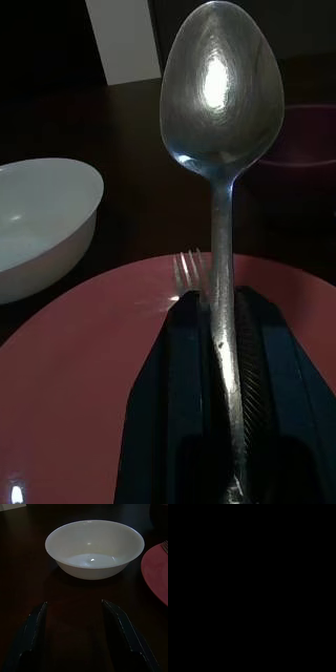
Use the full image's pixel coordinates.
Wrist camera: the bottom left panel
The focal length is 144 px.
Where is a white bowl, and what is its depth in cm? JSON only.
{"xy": [95, 547], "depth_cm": 27.9}
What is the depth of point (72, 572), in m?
0.208
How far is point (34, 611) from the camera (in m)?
0.091
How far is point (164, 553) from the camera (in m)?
0.250
